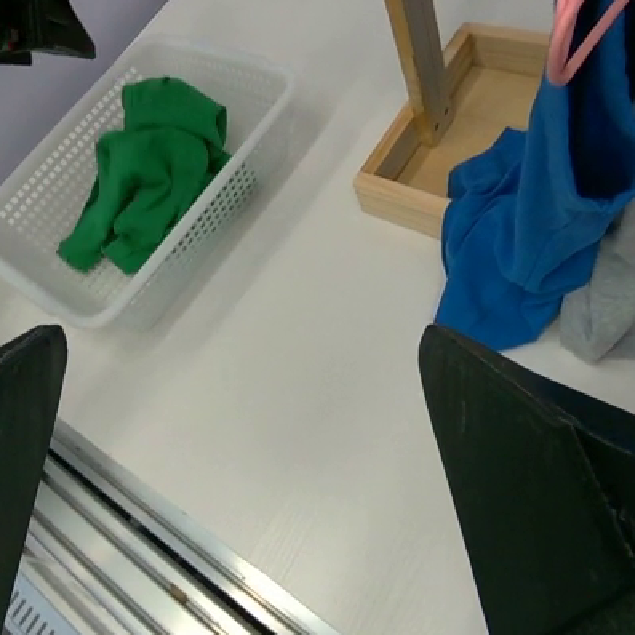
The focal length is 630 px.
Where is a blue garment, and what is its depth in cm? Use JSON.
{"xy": [535, 205], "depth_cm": 39.6}
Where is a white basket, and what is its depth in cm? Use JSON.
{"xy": [15, 232], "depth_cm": 73.8}
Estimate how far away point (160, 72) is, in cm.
79.7
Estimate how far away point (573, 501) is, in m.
0.081
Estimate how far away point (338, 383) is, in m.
0.567
